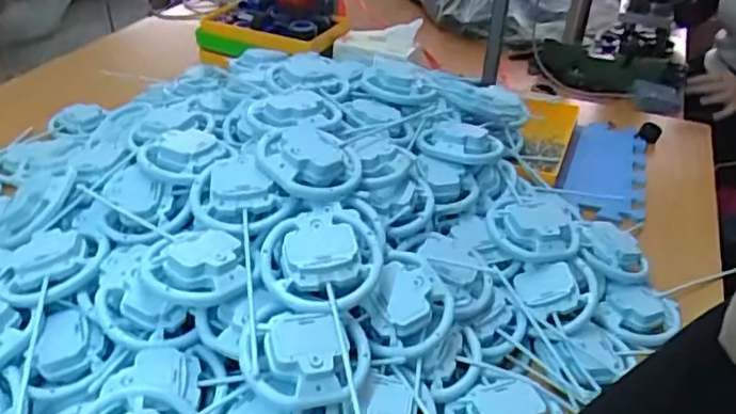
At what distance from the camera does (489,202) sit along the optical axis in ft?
2.585

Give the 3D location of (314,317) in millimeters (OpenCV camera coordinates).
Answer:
(-44, 90, 521)

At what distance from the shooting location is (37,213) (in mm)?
664

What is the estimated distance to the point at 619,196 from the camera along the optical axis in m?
0.952

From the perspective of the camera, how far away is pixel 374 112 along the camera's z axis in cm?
78.9

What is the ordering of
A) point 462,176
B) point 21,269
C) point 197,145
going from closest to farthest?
point 21,269
point 197,145
point 462,176

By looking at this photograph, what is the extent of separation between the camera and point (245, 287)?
54.8cm

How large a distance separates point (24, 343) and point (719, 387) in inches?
21.16

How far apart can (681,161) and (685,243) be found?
156 mm

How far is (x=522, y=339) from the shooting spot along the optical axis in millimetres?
665

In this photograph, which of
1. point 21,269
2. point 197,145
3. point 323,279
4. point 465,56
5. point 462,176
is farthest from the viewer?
point 465,56

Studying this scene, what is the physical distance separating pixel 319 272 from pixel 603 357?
32.3 centimetres

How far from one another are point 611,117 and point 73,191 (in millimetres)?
970

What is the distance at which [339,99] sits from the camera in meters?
0.802

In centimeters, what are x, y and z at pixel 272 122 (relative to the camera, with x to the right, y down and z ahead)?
(-10.5, -9.4, 70.2)

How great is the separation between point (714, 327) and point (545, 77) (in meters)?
1.154

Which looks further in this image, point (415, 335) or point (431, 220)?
point (431, 220)

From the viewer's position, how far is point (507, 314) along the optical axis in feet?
2.195

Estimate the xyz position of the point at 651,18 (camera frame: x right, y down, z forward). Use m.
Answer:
(0.638, -0.424, 1.434)

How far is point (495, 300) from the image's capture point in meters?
0.682

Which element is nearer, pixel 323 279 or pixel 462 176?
pixel 323 279

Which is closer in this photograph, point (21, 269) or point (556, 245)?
point (21, 269)

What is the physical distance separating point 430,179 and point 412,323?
0.710 ft
